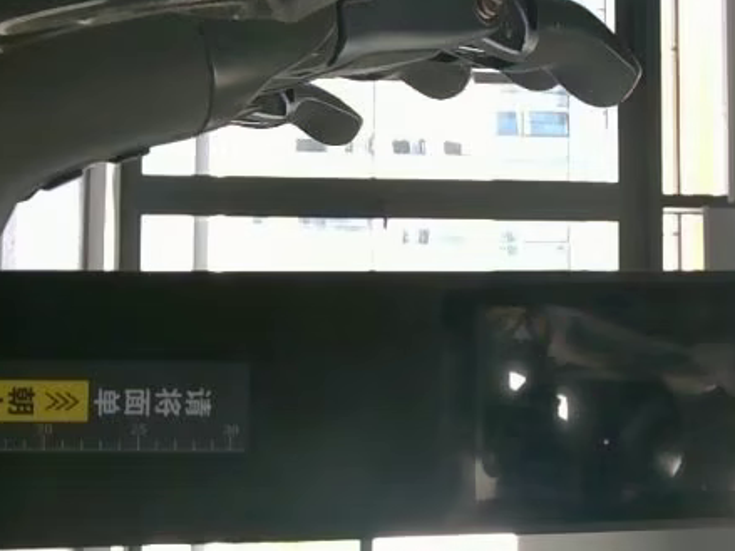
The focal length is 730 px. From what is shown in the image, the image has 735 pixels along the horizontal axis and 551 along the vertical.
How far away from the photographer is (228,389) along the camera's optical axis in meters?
0.40

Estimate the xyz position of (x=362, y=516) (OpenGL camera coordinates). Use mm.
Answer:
(-2, -133, -403)

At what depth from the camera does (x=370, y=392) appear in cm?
40.2

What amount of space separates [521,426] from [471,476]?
0.130 ft

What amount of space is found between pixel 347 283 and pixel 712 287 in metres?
0.21

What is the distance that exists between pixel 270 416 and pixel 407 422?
0.245ft

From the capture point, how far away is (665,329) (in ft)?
1.32

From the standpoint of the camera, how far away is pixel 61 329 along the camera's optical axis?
15.95 inches

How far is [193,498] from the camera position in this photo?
1.321 feet

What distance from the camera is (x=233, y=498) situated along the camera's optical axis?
403mm

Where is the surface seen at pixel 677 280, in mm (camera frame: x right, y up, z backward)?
(179, -3, -402)

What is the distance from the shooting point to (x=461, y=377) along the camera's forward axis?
402 millimetres

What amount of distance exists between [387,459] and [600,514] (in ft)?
0.41

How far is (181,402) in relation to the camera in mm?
403

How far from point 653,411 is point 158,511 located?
280 mm

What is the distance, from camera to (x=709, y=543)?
2.28m

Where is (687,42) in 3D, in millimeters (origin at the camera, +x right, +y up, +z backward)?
(1134, 827, -2454)

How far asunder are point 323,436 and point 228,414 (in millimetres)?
53
